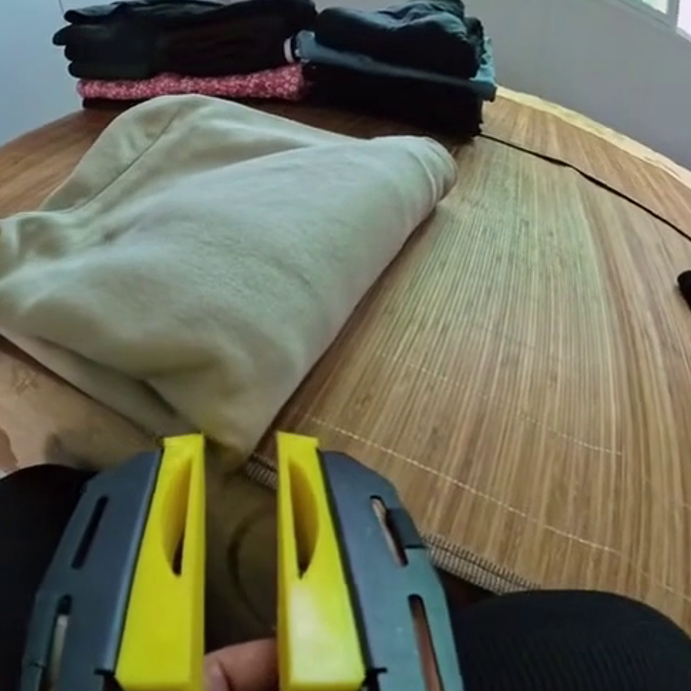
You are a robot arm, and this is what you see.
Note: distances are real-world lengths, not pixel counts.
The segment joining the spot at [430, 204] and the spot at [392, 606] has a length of 31.7 centimeters.
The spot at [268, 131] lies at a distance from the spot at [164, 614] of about 36.4 centimeters.
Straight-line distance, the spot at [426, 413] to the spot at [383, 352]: 4.8 centimeters.
